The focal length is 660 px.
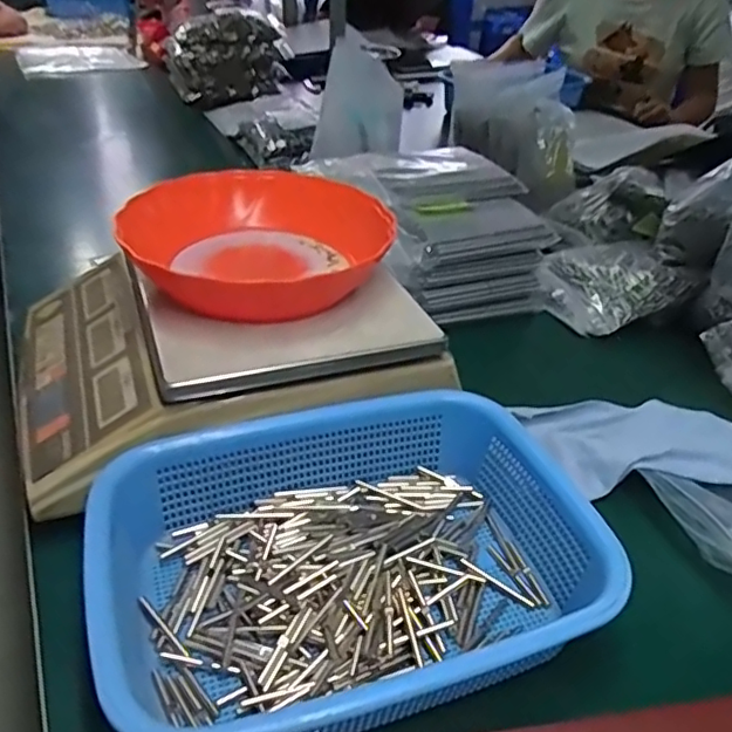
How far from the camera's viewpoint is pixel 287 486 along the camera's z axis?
1.552 feet

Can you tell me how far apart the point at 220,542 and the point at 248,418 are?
0.08m

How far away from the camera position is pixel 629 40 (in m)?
1.38

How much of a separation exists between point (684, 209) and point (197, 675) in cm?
67.9

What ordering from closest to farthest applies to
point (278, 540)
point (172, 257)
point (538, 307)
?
point (278, 540) < point (172, 257) < point (538, 307)

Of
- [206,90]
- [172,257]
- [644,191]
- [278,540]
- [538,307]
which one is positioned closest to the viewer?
[278,540]

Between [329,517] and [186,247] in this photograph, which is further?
[186,247]

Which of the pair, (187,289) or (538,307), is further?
(538,307)

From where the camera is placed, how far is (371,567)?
0.42 m

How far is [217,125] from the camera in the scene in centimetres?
125.3

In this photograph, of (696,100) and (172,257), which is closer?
(172,257)

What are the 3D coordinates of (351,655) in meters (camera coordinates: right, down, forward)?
(-0.008, 0.164, 0.369)

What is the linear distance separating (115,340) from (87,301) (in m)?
0.09

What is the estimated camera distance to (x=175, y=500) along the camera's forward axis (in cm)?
44.1

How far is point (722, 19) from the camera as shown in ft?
4.43

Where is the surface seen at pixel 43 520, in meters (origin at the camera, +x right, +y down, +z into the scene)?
(-0.210, 0.101, 0.425)

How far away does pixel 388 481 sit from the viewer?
1.632 feet

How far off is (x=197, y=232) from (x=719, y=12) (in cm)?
130.7

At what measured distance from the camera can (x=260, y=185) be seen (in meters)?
0.59

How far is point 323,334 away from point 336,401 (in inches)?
1.93

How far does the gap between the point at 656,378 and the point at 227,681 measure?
0.55 meters

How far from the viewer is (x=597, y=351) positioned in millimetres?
718

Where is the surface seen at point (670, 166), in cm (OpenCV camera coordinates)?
(38.7, -25.3, 84.2)
